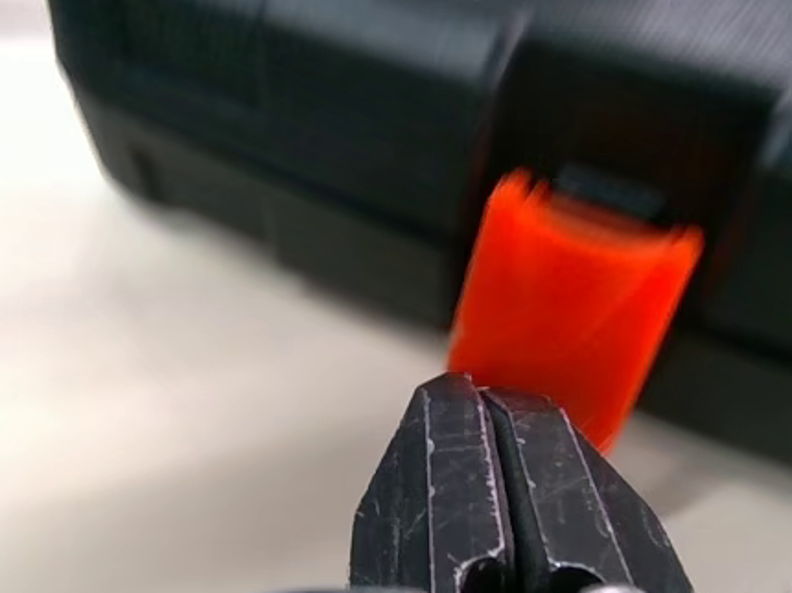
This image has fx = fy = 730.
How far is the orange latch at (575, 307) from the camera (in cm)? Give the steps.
Actual size ≈ 2.7 cm
Edge pixels: (470, 261), (660, 345)
Apparent size = √((660 − 470)² + (345 − 261)²) = 208 px
Depth = focal length × actual size / apparent size = 730 × 2.7 / 208 = 9.5 cm
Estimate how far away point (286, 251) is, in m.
0.146
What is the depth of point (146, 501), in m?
0.114
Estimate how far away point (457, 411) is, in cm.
8.4
